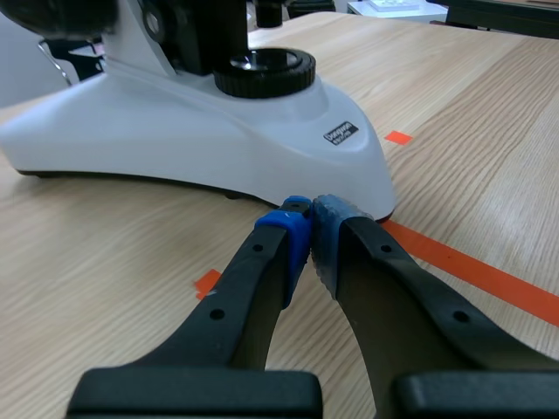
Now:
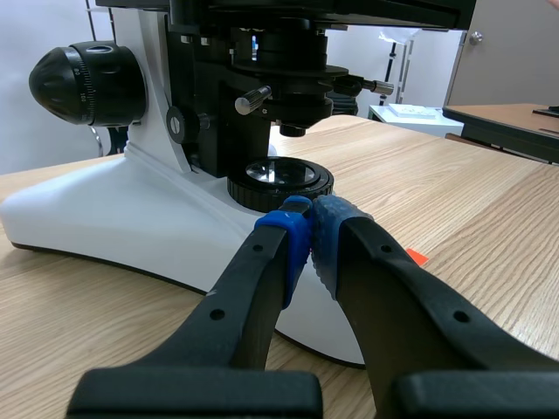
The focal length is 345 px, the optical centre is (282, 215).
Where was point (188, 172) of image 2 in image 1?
[173, 75]
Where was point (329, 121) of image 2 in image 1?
[307, 20]
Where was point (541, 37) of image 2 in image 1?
out of view
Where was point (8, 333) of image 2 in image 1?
[42, 244]
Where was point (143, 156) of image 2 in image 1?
[124, 68]
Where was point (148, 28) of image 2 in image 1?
out of view
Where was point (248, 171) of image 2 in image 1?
[232, 62]
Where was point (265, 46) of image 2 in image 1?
out of view
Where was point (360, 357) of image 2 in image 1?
hidden
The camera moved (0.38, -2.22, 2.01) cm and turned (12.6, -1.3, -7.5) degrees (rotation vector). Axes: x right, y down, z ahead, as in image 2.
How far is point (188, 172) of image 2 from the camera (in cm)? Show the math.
In image 1: (173, 75)
Lens distortion: small
Corrected for the turn = (173, 75) rotated by (-12.6, 1.3, 7.5) degrees = (201, 146)
Disparity in y = 146 - 172 = -26 px
Pixels from centre = 146 - 215 = -69 px
Depth = (focal length * move down - pixels from centre * move ahead) / disparity = (345 * (-2.22) - (-69) * 2.01) / (-26) = (-765.9 - (-138.69)) / (-26) = -627.21 / (-26) = 24.1 cm
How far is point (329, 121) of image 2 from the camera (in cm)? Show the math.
In image 1: (307, 20)
Lens distortion: small
Corrected for the turn = (307, 20) rotated by (-12.6, 1.3, 7.5) degrees = (331, 115)
Disparity in y = 115 - 121 = -6 px, too small to triangulate
Depth: about 70.7 cm
